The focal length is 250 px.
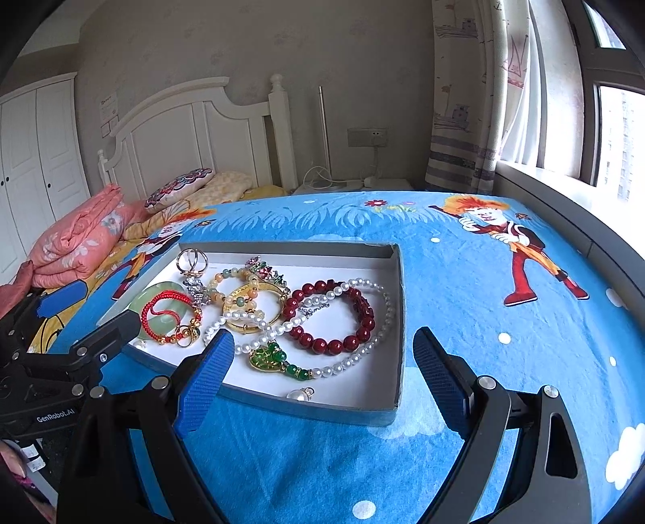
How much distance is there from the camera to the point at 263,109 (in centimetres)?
97.1

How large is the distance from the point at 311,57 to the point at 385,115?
44.7 cm

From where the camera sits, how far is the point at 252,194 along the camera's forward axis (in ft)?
3.49

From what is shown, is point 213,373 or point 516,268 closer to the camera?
point 213,373

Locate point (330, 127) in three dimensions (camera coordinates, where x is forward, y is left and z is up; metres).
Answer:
(1.019, -0.026, 0.642)

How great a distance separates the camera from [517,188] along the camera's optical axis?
17.75 inches

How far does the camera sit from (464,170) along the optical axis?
27.79 inches

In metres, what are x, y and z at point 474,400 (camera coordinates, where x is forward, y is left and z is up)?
(0.062, -0.049, -0.044)

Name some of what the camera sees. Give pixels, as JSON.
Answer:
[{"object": "shallow white tray", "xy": [397, 322]}]

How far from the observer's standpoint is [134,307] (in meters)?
0.22

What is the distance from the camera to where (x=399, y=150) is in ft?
3.39

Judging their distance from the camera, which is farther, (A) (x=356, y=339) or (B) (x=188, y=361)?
(A) (x=356, y=339)

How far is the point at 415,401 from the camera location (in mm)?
139

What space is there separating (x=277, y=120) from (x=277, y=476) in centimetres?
120.0

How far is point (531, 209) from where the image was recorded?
1.269 feet

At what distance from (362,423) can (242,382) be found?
91 mm

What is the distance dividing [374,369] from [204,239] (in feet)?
1.12

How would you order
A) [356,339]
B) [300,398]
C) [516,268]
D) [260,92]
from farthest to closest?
1. [260,92]
2. [516,268]
3. [356,339]
4. [300,398]
